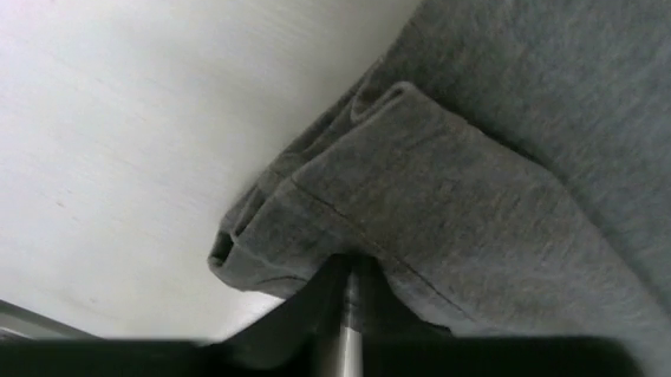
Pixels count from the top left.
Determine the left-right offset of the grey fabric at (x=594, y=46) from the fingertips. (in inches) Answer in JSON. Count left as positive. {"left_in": -2.6}
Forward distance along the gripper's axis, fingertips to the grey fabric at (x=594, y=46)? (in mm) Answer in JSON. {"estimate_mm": 30}
